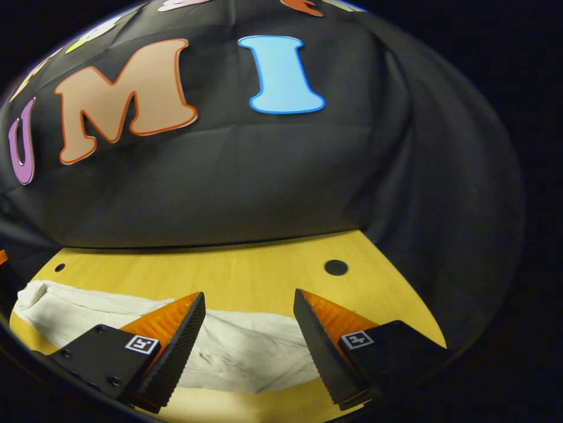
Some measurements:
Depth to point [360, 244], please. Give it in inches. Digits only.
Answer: 18
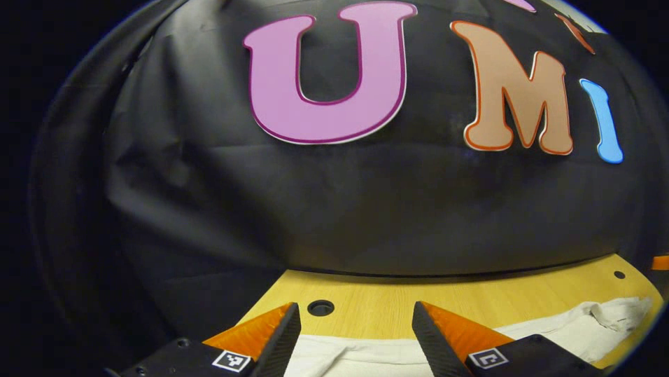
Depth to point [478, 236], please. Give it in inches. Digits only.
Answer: 15
